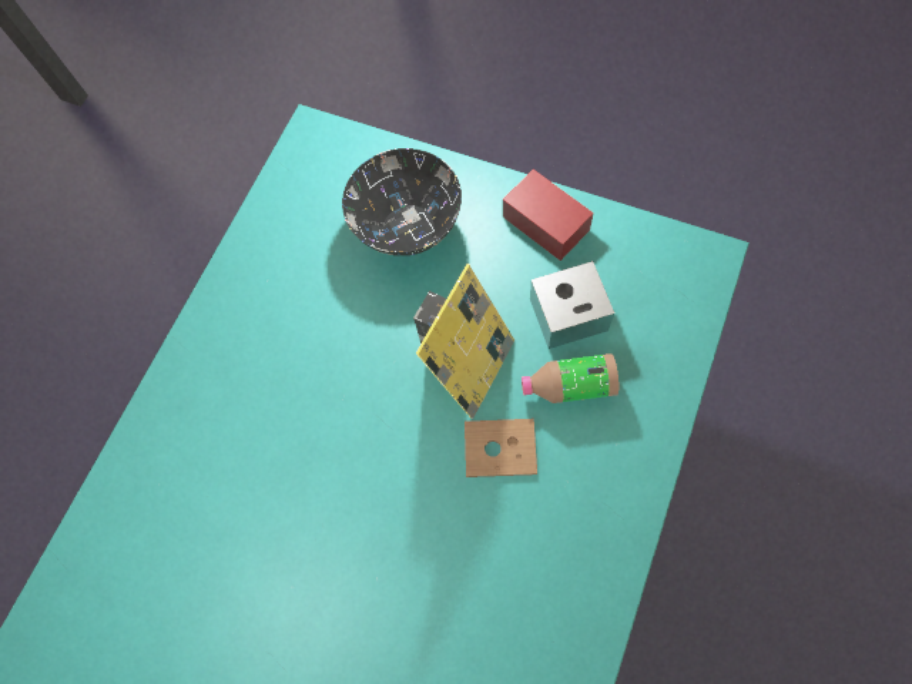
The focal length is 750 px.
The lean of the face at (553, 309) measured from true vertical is 89°.
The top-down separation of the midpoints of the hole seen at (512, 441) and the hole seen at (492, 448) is 3cm.
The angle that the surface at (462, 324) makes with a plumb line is 20°.
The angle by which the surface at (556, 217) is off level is 0°.
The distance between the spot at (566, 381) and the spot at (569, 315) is 11cm.
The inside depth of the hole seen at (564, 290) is 4cm.
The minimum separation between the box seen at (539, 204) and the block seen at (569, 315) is 5cm.
